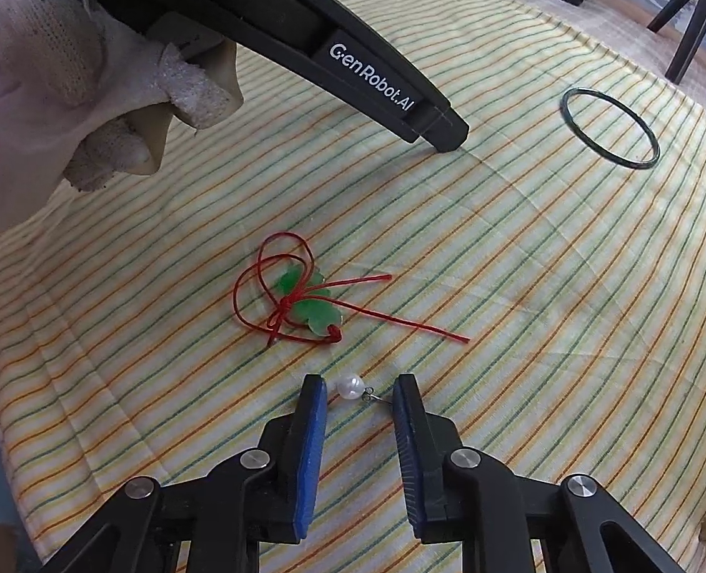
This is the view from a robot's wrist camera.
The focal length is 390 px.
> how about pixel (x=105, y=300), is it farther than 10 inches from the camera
no
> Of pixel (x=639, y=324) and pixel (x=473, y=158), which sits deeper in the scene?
The farther one is pixel (x=473, y=158).
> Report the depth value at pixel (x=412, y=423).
Approximately 3.5 inches.
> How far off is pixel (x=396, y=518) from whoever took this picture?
I'd say 4.1 inches.
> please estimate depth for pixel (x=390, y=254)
Around 5.7 inches.
